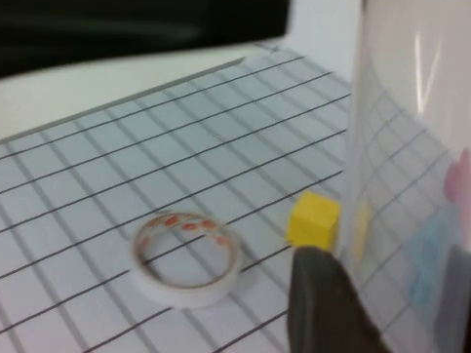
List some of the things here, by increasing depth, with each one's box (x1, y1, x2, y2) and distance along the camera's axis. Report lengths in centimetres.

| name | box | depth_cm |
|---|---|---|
| white tape roll | [130, 212, 242, 308] | 44.8 |
| yellow cube | [286, 191, 340, 251] | 48.1 |

